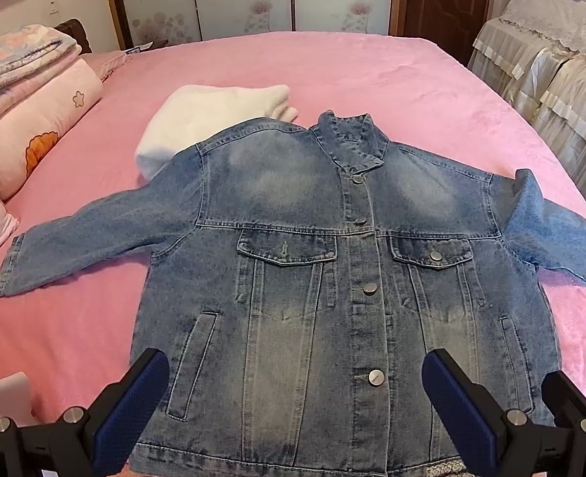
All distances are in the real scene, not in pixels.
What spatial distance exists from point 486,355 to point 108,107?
1.215 meters

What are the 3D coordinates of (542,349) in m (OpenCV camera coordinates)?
(0.333, 0.136, 0.278)

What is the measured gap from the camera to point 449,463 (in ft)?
0.749

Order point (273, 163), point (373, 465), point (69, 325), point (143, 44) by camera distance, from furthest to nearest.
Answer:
1. point (143, 44)
2. point (273, 163)
3. point (69, 325)
4. point (373, 465)

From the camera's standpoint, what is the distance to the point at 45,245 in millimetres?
421

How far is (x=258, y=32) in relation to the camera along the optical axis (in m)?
1.868

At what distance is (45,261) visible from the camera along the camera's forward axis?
1.306ft

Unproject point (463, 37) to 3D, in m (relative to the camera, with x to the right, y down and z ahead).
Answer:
(1.661, -2.043, 2.142)

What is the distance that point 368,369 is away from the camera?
0.286 m

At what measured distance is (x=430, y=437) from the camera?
9.61 inches

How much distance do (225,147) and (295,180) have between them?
0.128 metres

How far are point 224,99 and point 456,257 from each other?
0.540 meters

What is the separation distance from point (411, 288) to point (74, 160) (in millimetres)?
823

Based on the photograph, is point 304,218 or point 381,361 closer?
point 381,361

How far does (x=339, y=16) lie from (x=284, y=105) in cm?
180.2

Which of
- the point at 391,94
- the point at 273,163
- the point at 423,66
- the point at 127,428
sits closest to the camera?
the point at 127,428

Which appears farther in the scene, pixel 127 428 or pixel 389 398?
pixel 389 398

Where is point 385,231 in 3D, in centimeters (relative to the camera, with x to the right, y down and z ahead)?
(12.9, -1.2, 41.0)

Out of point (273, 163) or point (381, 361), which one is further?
point (273, 163)

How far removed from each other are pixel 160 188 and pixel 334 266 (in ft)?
1.077

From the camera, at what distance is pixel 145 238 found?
39.7 cm

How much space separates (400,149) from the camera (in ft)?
1.754

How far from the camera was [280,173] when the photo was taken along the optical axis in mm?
482
